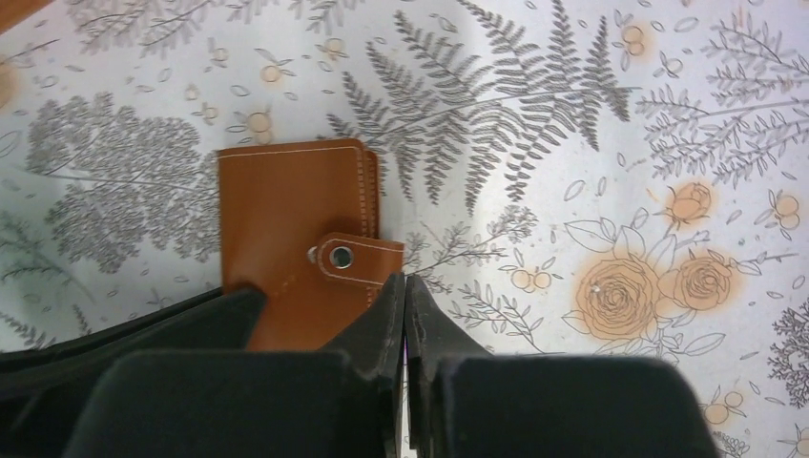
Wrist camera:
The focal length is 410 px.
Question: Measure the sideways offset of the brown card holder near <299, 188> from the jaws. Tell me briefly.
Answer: Just about 4.9 centimeters to the left.

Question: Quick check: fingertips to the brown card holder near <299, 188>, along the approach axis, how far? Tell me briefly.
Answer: 5.5 centimeters in the pointing direction.

